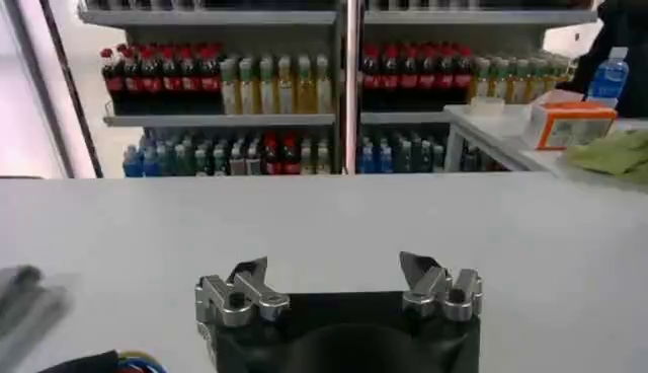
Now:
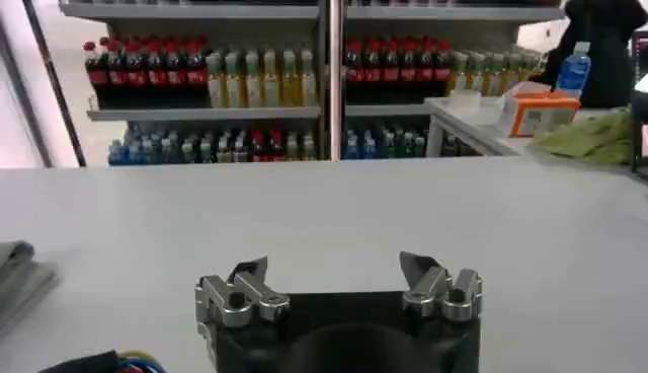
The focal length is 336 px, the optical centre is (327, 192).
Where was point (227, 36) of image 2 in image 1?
[242, 43]
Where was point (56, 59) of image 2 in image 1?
[73, 65]
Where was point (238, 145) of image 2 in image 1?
[251, 152]
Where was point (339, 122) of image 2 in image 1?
[354, 129]
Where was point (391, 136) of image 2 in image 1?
[408, 144]
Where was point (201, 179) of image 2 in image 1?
[206, 194]
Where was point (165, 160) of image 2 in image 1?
[178, 167]
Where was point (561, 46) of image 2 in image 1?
[593, 51]
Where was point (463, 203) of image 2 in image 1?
[487, 226]
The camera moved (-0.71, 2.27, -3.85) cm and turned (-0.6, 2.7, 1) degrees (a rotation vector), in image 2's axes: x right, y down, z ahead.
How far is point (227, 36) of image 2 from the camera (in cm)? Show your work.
In image 1: (242, 43)
Lens distortion: small
Without the rotation = (242, 43) rotated by (0.6, -2.7, -1) degrees = (222, 38)
Parallax in x = 222 − 227 = -5 px, too small to triangulate
Estimated depth ≈ 152.3 cm
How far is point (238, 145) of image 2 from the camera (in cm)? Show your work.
In image 1: (251, 152)
Lens distortion: small
Without the rotation = (251, 152) rotated by (0.6, -2.7, -1) degrees = (233, 149)
Parallax in x = 233 − 238 = -5 px, too small to triangulate
Estimated depth ≈ 139.5 cm
